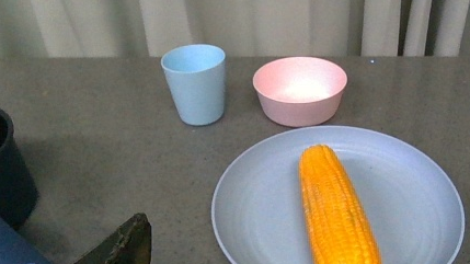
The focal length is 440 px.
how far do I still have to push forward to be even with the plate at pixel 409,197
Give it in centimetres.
Something like 25.5 cm.

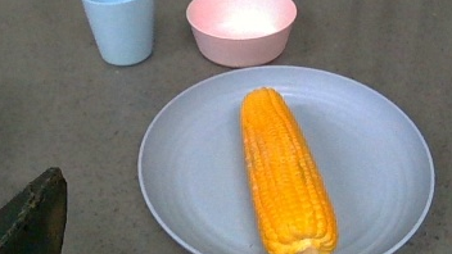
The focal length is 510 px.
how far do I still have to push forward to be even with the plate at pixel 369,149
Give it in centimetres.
Something like 25.6 cm.

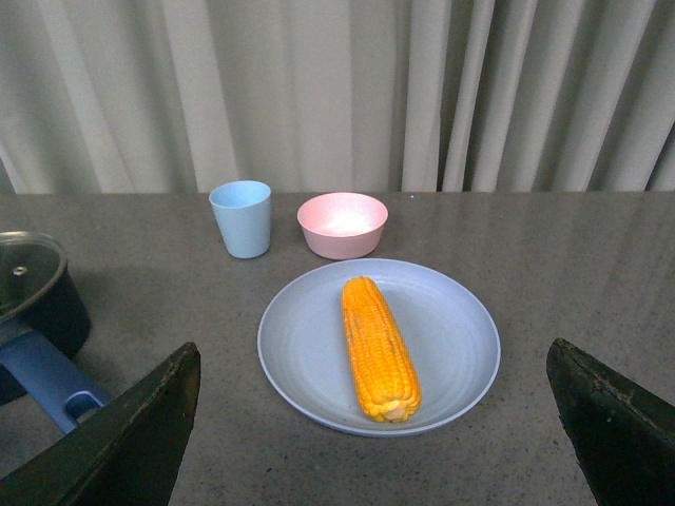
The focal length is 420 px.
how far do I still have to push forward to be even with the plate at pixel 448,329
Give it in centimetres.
Something like 25.2 cm.

